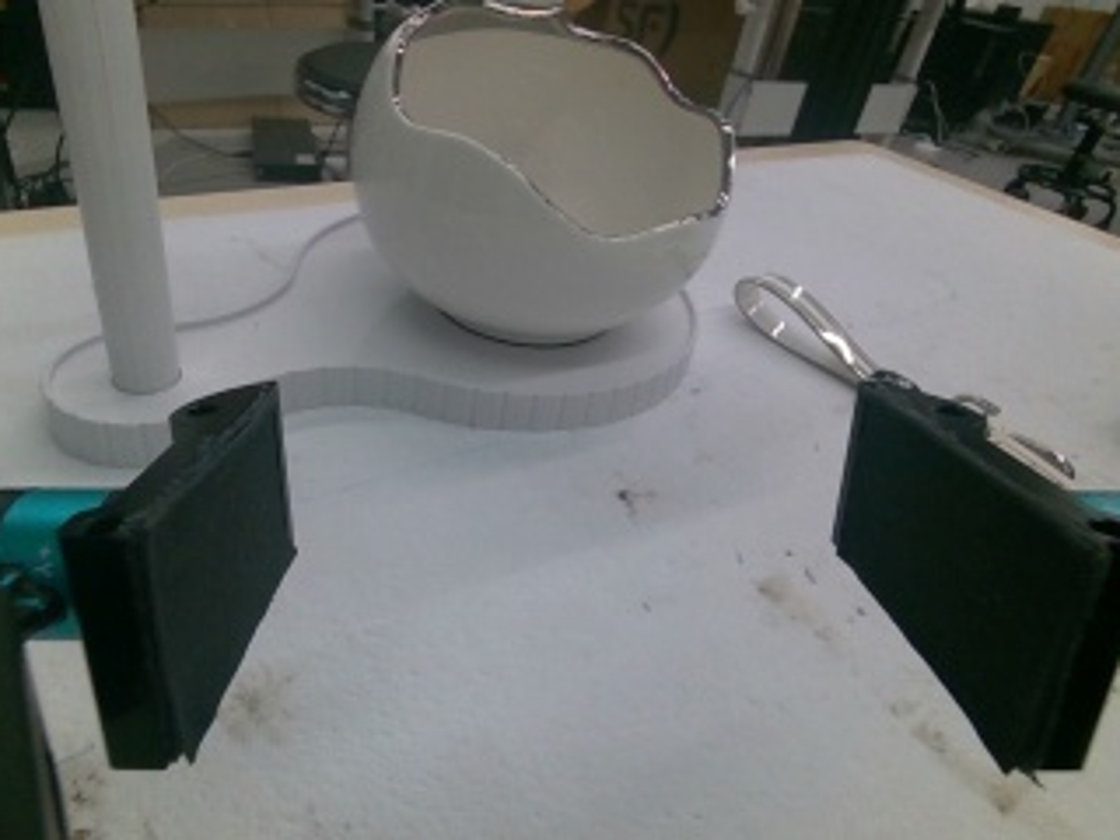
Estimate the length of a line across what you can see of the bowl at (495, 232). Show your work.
Physical span ≈ 12.6 cm
Edge pixels: (360, 104), (704, 252)
Span in the image = √((704 - 360)² + (252 - 104)²) = 374 px
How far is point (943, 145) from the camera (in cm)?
329.1
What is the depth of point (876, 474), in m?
0.10
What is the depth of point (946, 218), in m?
0.52
